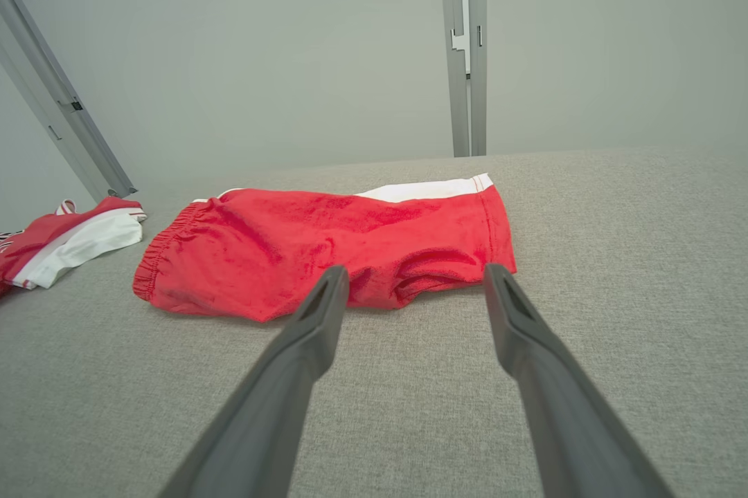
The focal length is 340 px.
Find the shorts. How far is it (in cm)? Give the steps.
Position in the image: (319, 235)
Opposite edges: (140, 262), (511, 239)
Size in pixels = √((511 - 140)² + (262 - 239)²) = 372 px
Physical size ≈ 31.1 cm
Distance = focal length × physical size / size in pixels = 340 × 31.1 / 372 = 28.4 cm
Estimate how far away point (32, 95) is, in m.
0.75
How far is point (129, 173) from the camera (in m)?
1.00
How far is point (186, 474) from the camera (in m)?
0.05
